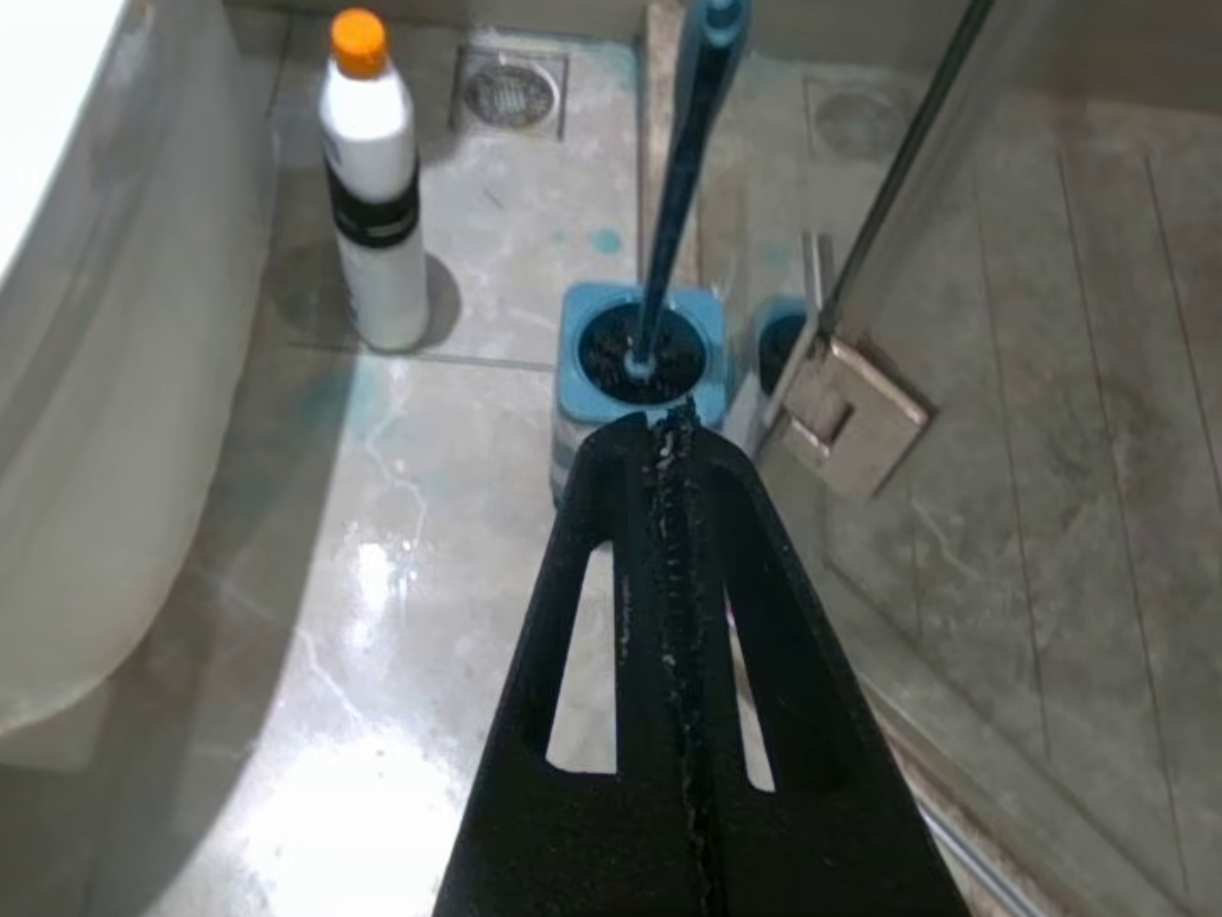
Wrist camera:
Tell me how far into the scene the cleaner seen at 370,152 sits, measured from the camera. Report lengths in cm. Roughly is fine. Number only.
67
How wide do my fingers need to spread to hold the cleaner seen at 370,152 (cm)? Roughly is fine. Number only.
6
